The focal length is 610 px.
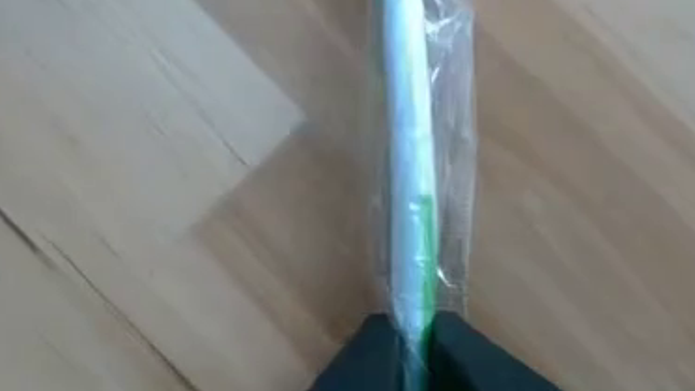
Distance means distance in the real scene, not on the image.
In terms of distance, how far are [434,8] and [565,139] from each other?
0.033 meters

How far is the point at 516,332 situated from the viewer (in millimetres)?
100

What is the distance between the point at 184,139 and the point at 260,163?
1.5 cm

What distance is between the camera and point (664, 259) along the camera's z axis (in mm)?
100

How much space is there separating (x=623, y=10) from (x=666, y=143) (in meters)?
0.025

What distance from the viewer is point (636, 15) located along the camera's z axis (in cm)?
10.6

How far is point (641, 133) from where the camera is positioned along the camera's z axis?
0.339 feet

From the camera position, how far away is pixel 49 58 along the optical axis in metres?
0.113

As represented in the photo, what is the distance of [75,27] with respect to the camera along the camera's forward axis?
0.373ft

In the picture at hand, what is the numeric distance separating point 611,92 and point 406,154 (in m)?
0.039

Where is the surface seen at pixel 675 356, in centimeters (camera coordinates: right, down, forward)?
(5.5, 2.7, 9.7)

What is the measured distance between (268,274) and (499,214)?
0.135 ft

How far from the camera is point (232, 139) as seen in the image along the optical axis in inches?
4.26

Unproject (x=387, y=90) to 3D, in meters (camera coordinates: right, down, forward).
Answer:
(0.007, -0.017, 0.101)

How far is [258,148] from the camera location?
108mm

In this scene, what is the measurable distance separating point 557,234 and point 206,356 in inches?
2.51

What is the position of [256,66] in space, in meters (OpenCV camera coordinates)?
(-0.016, -0.023, 0.110)

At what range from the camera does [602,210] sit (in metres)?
0.102
